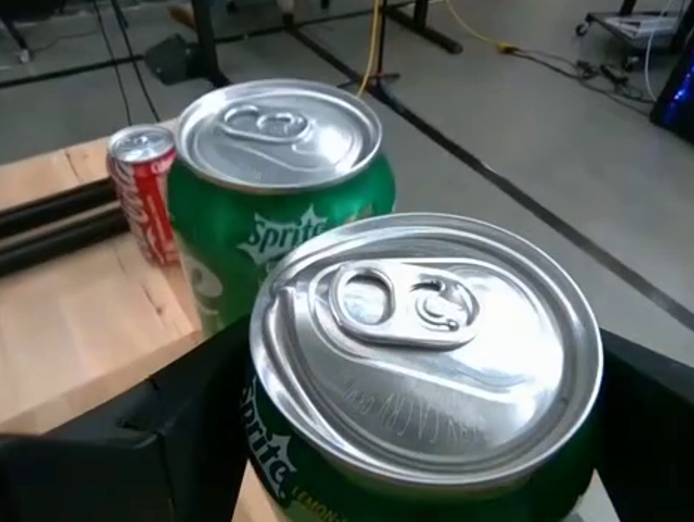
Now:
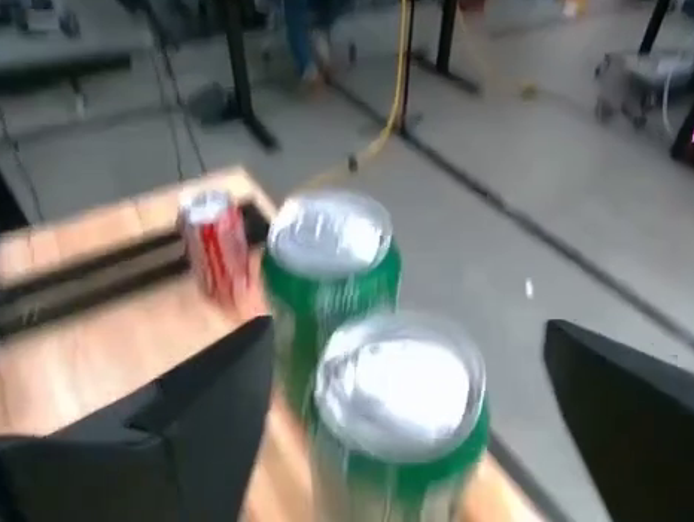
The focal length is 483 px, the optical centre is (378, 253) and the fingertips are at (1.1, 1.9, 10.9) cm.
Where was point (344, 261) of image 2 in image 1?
[305, 167]
